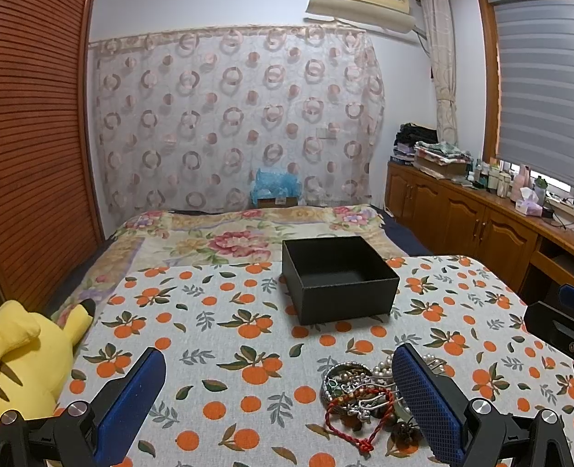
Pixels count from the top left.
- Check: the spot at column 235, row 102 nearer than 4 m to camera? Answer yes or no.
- yes
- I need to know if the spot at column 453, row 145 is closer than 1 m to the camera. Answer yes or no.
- no
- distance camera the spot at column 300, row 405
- 0.23 m, roughly.
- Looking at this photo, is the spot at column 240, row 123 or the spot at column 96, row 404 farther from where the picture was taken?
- The spot at column 240, row 123, I'd say.
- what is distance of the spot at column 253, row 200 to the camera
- About 2.10 m.
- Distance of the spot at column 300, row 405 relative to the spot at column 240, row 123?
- Around 2.09 m.
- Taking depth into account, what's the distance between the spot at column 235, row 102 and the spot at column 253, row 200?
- The distance is about 0.77 m.
